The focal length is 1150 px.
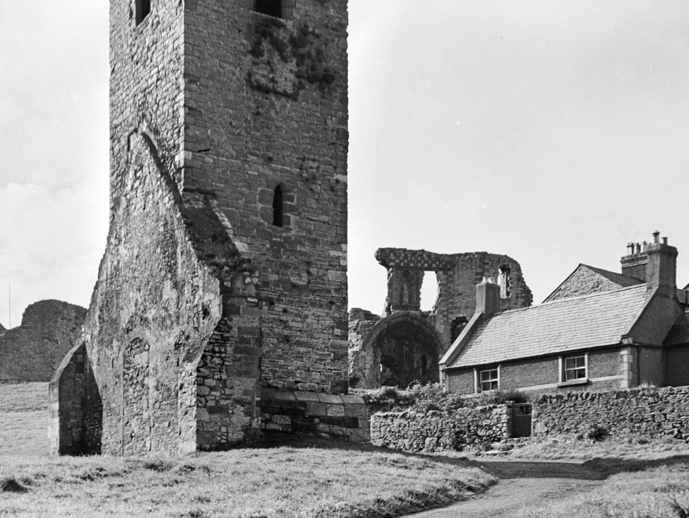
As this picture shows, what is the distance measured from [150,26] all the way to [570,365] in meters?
17.3

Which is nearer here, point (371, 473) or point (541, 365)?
point (371, 473)

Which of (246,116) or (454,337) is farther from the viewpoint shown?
(454,337)

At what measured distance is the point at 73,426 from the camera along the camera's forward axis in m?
23.5

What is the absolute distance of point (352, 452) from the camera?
18535 mm

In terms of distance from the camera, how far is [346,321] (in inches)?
879

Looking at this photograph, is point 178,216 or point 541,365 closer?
point 178,216

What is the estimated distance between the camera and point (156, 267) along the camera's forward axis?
2131cm

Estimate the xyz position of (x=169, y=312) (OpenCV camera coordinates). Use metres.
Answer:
(-3.18, 0.96, 20.64)

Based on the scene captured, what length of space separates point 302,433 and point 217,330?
2.56 m

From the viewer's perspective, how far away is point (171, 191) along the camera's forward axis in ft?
68.9

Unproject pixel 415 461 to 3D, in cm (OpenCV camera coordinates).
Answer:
(109, 316, 1822)

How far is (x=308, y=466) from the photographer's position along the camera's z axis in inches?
652

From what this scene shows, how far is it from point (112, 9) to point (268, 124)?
5.15 meters

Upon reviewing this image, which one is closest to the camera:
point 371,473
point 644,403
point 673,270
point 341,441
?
point 371,473

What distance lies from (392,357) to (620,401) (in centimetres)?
2600

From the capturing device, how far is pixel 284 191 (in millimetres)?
22376

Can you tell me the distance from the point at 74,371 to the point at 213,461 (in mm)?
7922

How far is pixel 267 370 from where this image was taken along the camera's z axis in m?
21.1

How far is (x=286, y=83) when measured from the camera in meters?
22.8

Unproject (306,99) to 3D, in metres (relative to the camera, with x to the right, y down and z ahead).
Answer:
(-0.78, -3.20, 22.99)

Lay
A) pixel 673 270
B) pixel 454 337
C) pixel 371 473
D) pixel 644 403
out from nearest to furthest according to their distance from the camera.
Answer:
pixel 371 473, pixel 644 403, pixel 673 270, pixel 454 337

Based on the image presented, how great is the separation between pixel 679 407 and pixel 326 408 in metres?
7.91
